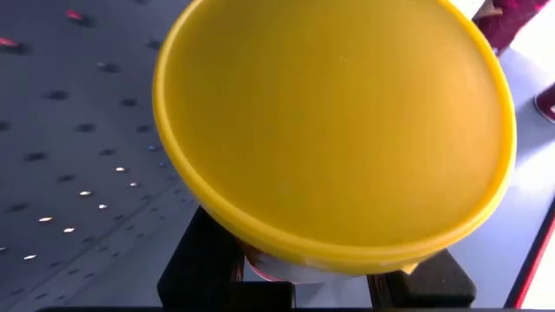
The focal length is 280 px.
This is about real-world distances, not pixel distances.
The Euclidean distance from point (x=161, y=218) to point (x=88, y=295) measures 8.9 centimetres.
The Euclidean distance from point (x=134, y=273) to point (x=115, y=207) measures 7.8 centimetres.
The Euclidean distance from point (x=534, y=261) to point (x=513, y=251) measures 1.9 centimetres.
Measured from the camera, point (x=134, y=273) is 26.6 centimetres away.
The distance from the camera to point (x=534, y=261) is 28.4 centimetres.
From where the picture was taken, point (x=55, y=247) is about 20.8 centimetres away.
